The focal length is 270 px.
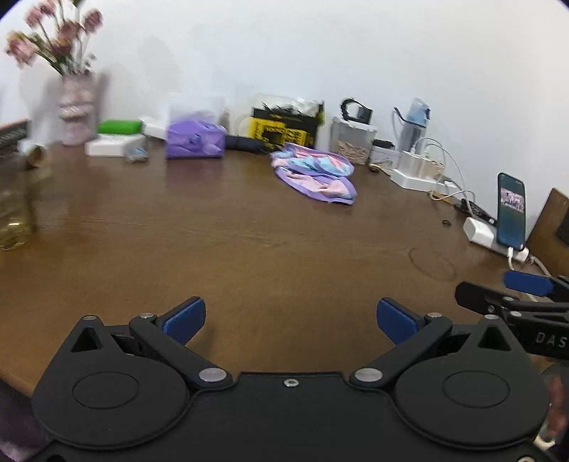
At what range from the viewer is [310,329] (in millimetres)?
198

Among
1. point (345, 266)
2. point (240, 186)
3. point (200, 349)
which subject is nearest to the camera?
point (200, 349)

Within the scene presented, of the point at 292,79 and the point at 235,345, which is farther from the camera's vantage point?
the point at 292,79

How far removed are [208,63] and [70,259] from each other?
2.215ft

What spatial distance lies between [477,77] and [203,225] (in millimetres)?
995

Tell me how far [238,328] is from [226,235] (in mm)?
110

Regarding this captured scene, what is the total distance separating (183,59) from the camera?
593mm

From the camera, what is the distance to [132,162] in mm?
354

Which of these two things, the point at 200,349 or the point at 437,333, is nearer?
the point at 437,333

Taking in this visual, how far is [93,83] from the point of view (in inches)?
22.19

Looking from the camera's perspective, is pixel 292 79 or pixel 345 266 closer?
pixel 345 266

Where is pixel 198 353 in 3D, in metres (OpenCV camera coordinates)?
(-0.060, 0.077, 0.153)

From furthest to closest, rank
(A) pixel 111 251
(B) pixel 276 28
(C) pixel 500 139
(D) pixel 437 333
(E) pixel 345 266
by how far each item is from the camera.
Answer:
(C) pixel 500 139 → (B) pixel 276 28 → (E) pixel 345 266 → (A) pixel 111 251 → (D) pixel 437 333

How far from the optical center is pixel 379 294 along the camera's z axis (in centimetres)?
25.1

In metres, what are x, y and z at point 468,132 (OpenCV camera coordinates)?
(0.641, -0.375, 0.750)

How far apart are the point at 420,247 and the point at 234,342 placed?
0.303m

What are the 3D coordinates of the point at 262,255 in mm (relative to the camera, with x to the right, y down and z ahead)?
(-28, 19, 256)

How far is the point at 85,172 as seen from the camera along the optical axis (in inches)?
11.50

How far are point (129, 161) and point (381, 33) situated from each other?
742 mm

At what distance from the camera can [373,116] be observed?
0.734 meters

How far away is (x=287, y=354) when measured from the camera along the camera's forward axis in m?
0.173

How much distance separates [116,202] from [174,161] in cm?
15.9

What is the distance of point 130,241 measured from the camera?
0.709ft
